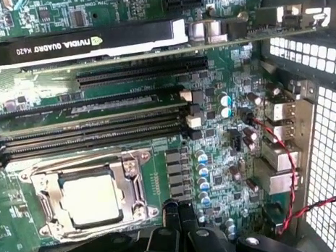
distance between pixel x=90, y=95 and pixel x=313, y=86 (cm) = 15.0
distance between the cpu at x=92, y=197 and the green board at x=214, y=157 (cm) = 10.3
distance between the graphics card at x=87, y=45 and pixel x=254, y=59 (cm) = 13.3
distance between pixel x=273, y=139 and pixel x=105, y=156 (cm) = 12.9
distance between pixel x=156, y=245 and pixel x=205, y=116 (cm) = 13.8
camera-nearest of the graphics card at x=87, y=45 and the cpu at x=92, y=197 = graphics card
